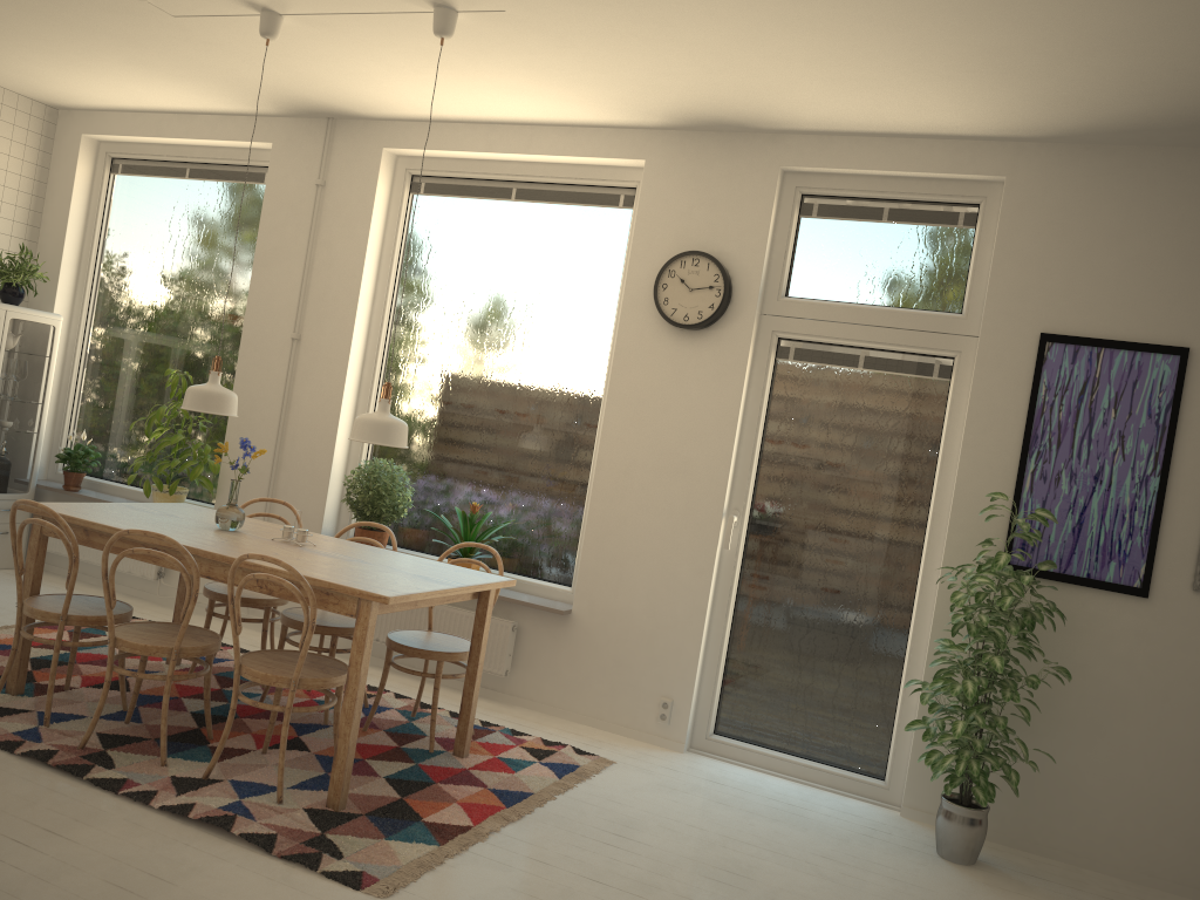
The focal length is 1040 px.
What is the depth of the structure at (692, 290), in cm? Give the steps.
Edge pixels: (653, 289), (731, 289)
Physical size ≈ 36.8 cm
Size in pixels = 731 − 653 = 78 px
Distance = focal length × physical size / size in pixels = 1040 × 36.8 / 78 = 490.7 cm
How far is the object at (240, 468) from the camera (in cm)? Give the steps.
Edge pixels: (246, 437), (218, 528)
Physical size ≈ 39.6 cm
Size in pixels = √((246 − 218)² + (528 − 437)²) = 95 px
Distance = focal length × physical size / size in pixels = 1040 × 39.6 / 95 = 433.5 cm
